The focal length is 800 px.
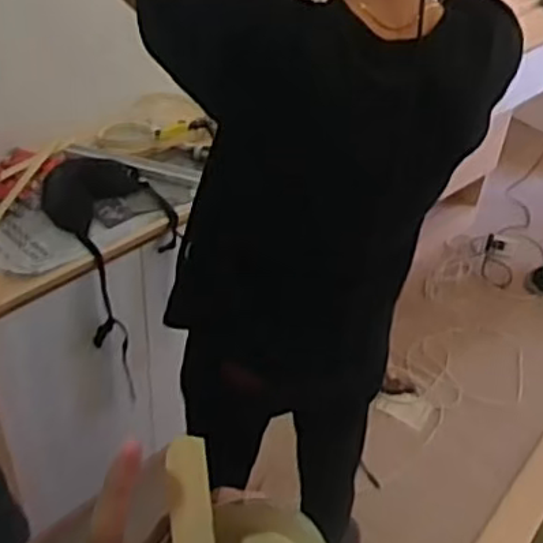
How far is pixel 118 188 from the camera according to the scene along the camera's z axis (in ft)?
5.656

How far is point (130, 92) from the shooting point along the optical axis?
2.249 metres

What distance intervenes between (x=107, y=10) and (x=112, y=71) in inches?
6.43

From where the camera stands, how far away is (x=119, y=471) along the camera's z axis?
36.7 centimetres

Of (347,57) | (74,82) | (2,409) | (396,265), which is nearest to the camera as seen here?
(347,57)

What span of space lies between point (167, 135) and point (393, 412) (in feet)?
3.684

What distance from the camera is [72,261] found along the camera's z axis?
156.8 cm

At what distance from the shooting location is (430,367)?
101.87 inches

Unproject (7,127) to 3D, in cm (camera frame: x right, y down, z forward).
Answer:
(-64.4, -35.1, 194.9)

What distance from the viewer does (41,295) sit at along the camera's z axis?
1.522 metres

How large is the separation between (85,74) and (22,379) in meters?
0.916

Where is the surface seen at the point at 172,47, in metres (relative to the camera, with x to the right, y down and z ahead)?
(-0.128, -0.290, 1.029)

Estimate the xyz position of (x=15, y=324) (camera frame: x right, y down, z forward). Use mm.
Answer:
(-481, 99, 1508)

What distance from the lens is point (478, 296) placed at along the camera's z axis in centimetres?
283.8

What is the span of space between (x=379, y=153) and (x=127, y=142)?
976 mm

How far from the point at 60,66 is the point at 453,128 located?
133.2 cm

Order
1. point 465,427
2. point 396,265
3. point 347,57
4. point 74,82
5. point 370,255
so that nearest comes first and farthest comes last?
point 347,57 → point 370,255 → point 396,265 → point 74,82 → point 465,427

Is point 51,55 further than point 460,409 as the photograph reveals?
No

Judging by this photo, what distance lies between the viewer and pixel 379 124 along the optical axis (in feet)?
3.289

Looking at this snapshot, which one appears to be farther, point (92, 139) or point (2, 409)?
point (92, 139)

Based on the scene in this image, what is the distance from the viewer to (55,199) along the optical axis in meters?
1.687

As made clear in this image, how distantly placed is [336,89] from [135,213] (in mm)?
808

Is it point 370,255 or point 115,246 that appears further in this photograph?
point 115,246
